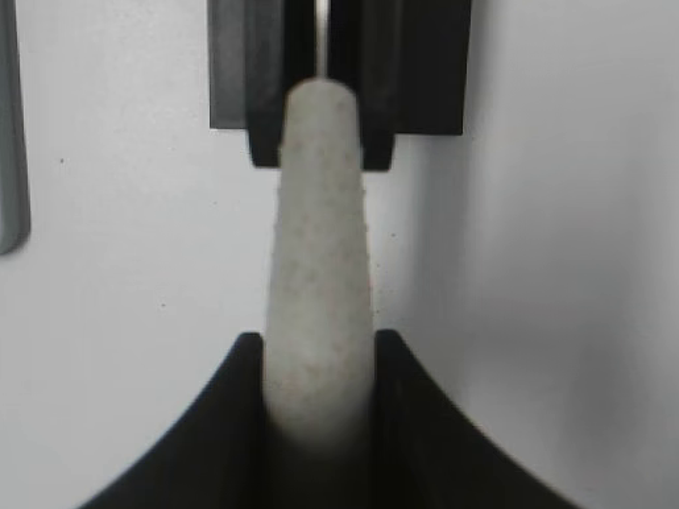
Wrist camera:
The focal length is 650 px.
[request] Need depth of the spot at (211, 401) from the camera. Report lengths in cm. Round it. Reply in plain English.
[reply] The distance from the camera to the spot at (211, 401) is 9 centimeters.
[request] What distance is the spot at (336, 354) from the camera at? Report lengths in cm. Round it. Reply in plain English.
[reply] In this image, the depth of the spot at (336, 354) is roughly 9 centimeters.
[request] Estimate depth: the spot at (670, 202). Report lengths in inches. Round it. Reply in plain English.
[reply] The distance between the lens and the spot at (670, 202) is 8 inches.
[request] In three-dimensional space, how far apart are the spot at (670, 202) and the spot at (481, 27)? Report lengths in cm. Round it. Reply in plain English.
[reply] The vector from the spot at (670, 202) to the spot at (481, 27) has a length of 8 centimeters.
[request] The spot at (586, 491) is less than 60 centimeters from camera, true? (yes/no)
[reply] yes
